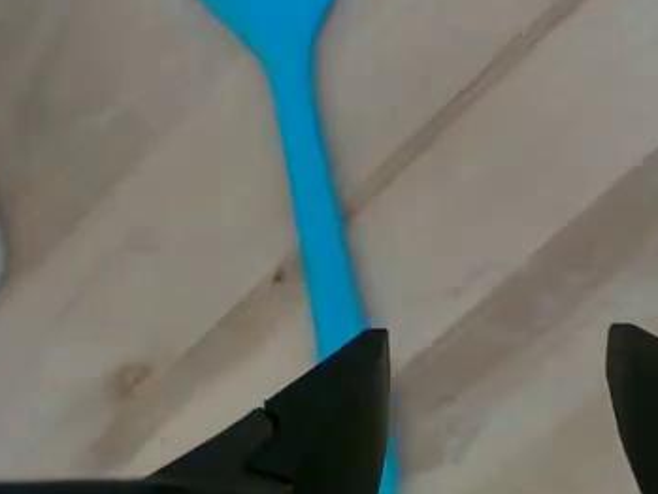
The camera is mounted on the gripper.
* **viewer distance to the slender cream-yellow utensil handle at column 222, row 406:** No slender cream-yellow utensil handle in this image.
